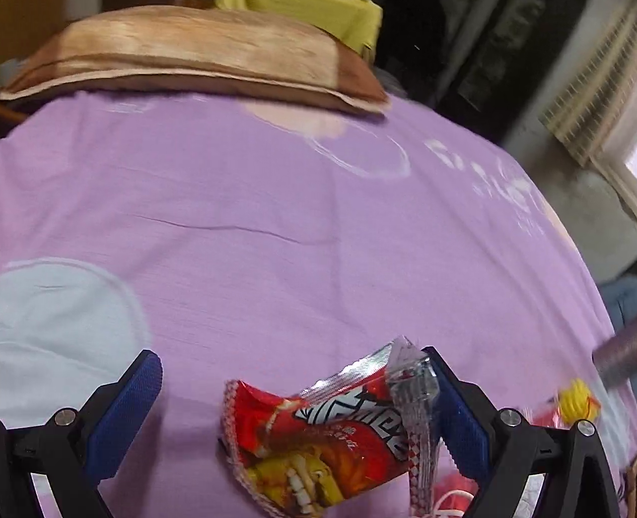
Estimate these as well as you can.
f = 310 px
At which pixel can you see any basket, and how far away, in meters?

No basket in view

From this vantage point, how far off is the point at 186,179?

0.240 m

Give me the difference in range between the brown pillow located at 197,58 and the point at 57,393, the first being farther.

0.206 m

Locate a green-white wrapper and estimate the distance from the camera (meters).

Not visible

How far off is the point at 137,236 from the red snack wrapper located at 328,446?

0.179 m

In this image, is the purple bedsheet located at 237,224 over 0.1 m away from the camera? True or false?

True

Find a yellow cloth. Give the pixel, then the depth in meters.

303,3, 0.776 m

